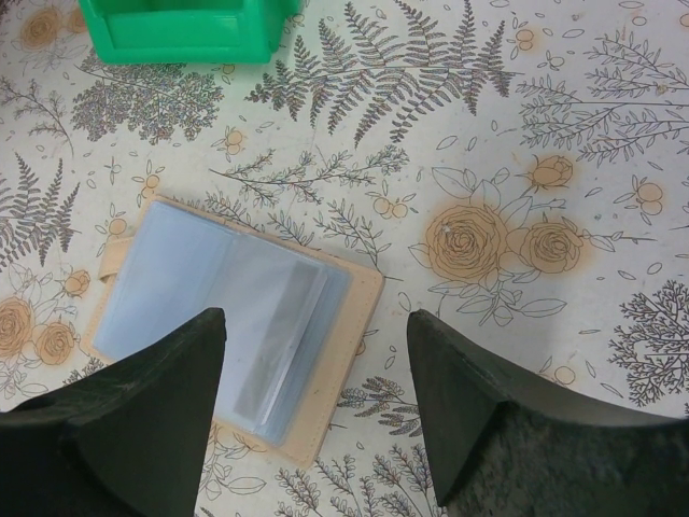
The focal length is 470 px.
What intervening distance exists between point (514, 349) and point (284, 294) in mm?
117

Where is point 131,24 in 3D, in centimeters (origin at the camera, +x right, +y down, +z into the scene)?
(-12.9, -14.2, 27.4)

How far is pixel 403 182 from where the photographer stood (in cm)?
26.0

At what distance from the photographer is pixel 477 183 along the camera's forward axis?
25.2 cm

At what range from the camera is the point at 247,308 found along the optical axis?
0.251 m

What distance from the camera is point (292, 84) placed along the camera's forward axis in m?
0.292

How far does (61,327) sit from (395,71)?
0.855 feet

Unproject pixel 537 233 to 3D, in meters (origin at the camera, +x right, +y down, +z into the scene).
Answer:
(0.096, -0.013, 0.239)

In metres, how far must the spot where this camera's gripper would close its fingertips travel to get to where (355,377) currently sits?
0.102

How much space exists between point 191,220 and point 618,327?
22.8 centimetres

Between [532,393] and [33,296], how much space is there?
0.318 metres

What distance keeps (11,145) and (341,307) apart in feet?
0.936

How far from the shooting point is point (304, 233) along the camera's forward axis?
0.266m

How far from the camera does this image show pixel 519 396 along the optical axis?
0.079 metres

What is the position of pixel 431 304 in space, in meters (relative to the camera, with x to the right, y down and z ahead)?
(0.044, 0.023, 0.240)

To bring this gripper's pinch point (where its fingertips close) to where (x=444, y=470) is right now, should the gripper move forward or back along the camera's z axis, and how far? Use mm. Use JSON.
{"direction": "back", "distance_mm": 41}

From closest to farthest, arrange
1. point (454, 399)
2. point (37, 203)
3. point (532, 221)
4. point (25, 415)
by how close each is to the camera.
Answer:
point (25, 415) < point (454, 399) < point (532, 221) < point (37, 203)

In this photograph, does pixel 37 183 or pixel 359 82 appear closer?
pixel 359 82

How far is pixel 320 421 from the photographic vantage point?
23.2cm

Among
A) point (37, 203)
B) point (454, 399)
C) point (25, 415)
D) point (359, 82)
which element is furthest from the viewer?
point (37, 203)

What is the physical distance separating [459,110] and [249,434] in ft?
0.691

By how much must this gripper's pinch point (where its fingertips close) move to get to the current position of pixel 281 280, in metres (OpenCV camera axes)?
(-0.025, -0.008, 0.101)

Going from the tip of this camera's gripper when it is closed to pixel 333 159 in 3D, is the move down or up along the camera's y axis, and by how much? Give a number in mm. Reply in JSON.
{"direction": "up", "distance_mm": 77}

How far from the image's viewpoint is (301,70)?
0.293 metres

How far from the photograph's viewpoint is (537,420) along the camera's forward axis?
63mm

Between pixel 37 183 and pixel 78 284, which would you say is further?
pixel 37 183

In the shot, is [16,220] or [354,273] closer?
[354,273]
